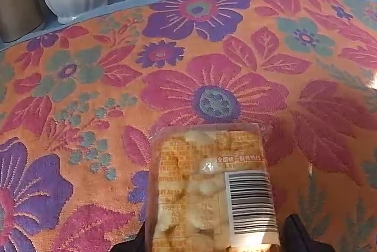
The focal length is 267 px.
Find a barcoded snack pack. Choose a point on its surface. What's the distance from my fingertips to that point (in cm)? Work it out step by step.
Where the fingertips would meet: pixel (221, 223), depth ≈ 13.1 cm
Barcoded snack pack: pixel (211, 214), depth ≈ 9.5 cm
Ahead = object depth - fingertip depth = 9.5 - 13.1 = -3.6 cm
Right of the fingertips ≈ -0.3 cm
Down from the fingertips ≈ -1.3 cm
Distance = sqrt(ahead^2 + right^2 + down^2) = sqrt((-3.6)^2 + (-0.3)^2 + (-1.3)^2) = 3.8 cm
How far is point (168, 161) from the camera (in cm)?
11.0
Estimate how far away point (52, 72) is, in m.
0.20
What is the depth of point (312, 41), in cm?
23.2
